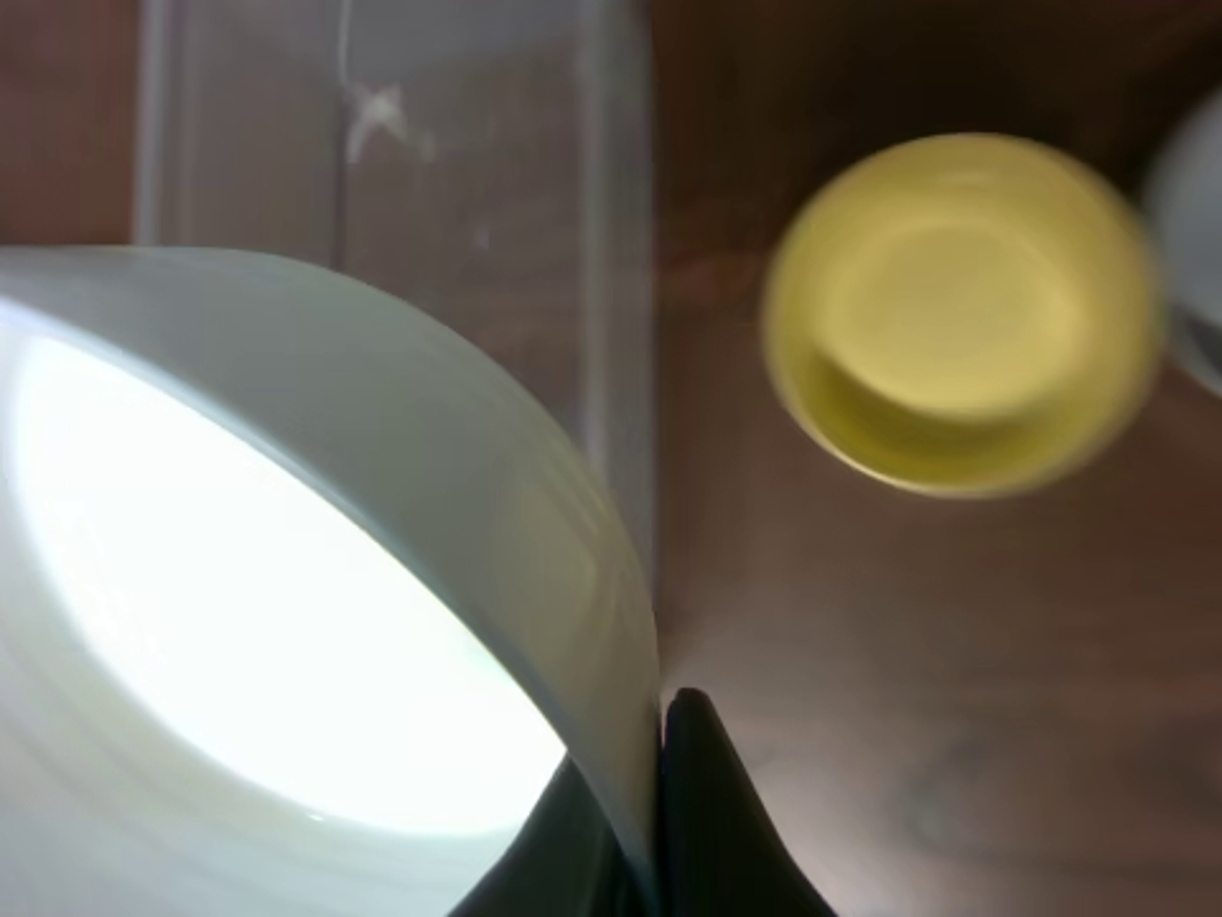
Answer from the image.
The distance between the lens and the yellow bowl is 310 mm.
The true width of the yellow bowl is 126 mm.
